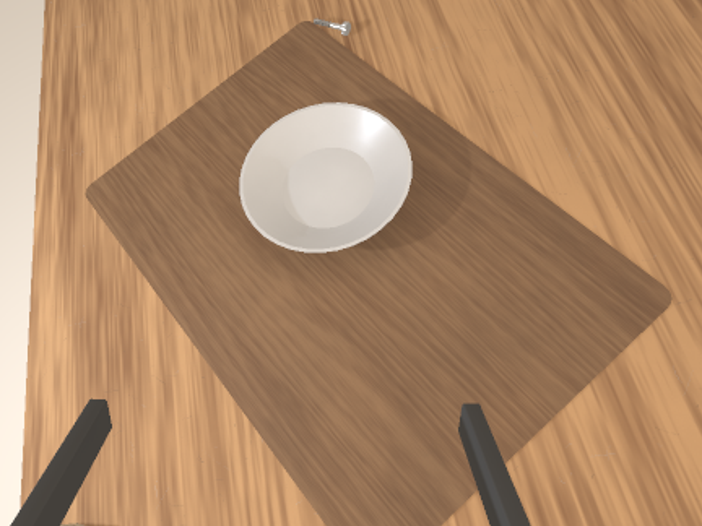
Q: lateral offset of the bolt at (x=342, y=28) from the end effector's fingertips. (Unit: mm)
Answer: 30 mm to the right
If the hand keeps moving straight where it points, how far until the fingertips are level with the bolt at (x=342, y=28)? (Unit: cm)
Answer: 41.9 cm
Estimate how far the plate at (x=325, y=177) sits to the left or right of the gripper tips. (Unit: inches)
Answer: 0.6 in to the right
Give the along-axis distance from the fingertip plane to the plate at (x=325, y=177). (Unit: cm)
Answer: 30.6 cm
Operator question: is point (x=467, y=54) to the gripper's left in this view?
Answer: no
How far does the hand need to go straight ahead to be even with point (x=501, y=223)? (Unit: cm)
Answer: 25.1 cm
